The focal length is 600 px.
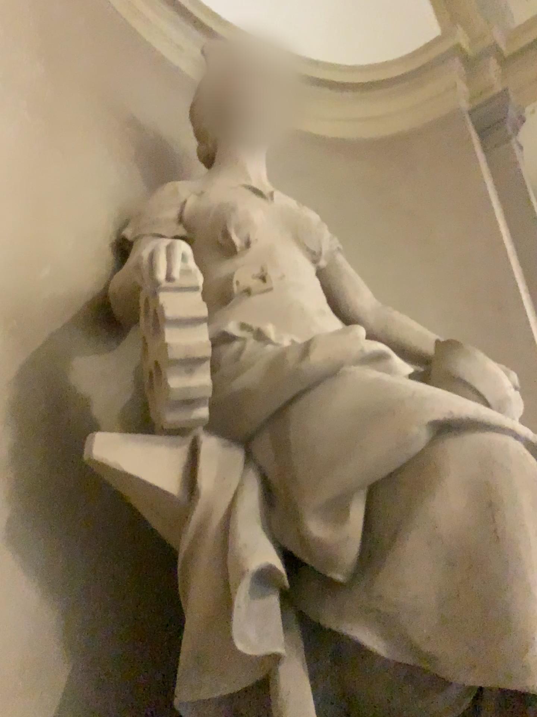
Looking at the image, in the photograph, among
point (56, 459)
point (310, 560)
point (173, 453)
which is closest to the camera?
point (310, 560)

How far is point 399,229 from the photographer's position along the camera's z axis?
3.81 m

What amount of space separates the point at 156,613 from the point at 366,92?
361cm

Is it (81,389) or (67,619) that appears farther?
(81,389)

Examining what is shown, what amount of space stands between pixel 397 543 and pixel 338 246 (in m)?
2.03

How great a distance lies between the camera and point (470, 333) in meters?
3.46

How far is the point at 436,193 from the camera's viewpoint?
152 inches

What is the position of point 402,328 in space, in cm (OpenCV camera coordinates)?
(55, -12, 250)

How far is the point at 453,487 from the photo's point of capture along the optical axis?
1.36 meters

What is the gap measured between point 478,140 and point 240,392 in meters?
3.05

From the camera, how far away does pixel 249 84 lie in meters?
2.66

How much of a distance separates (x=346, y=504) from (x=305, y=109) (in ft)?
11.1

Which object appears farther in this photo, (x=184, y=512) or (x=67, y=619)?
(x=67, y=619)

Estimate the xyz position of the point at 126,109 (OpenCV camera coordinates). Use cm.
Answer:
(-70, -121, 295)

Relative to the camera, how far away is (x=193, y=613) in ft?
5.03

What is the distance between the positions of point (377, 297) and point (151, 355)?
7.10 ft

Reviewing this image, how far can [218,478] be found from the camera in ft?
5.37

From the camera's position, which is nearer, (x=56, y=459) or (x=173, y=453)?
(x=173, y=453)

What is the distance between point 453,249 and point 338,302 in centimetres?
140

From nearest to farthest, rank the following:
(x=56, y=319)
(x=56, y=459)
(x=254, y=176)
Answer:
(x=56, y=459) → (x=56, y=319) → (x=254, y=176)

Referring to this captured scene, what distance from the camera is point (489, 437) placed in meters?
1.38

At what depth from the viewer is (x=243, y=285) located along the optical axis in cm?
221

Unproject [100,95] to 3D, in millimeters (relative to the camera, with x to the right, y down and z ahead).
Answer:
(-771, -1191, 2750)
